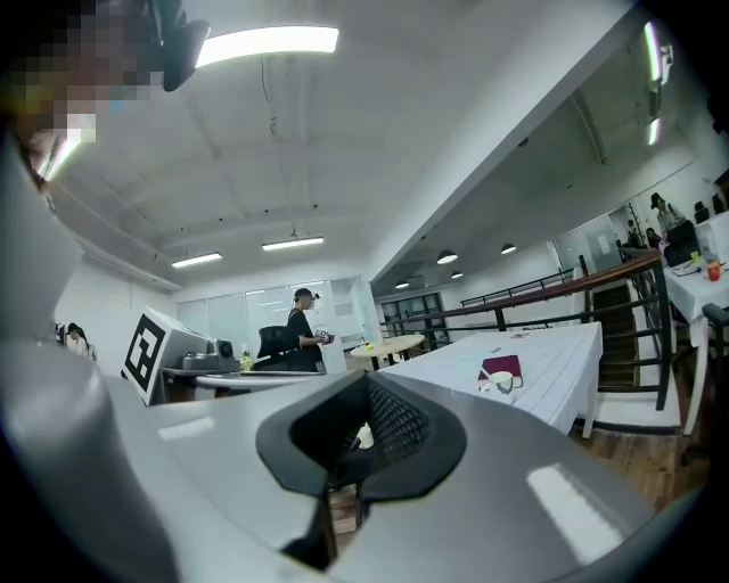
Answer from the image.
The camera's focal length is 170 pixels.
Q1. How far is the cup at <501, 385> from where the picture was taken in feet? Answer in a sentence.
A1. The distance between the lens and the cup at <501, 385> is 1.2 feet.

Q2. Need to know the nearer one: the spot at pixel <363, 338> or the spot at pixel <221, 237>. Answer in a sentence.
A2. Of the spot at pixel <363, 338> and the spot at pixel <221, 237>, the lower depth value goes to the spot at pixel <221, 237>.

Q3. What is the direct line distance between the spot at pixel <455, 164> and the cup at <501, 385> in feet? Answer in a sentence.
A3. Going straight from the spot at pixel <455, 164> to the cup at <501, 385> covers 6.2 feet.

